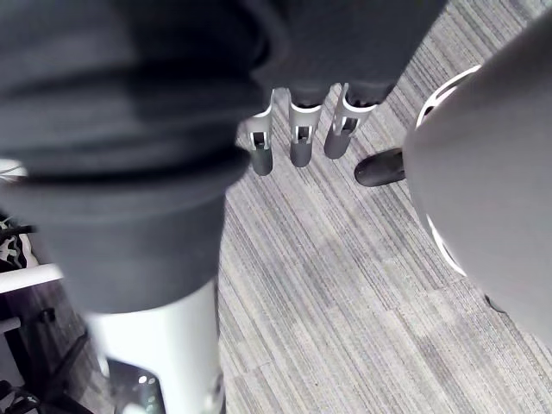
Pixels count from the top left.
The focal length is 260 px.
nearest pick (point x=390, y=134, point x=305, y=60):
point x=305, y=60
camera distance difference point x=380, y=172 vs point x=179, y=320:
507 mm
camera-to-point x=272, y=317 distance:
738 mm
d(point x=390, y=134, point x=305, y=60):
608 mm
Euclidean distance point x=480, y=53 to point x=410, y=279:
493 mm
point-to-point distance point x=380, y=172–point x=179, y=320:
593 mm
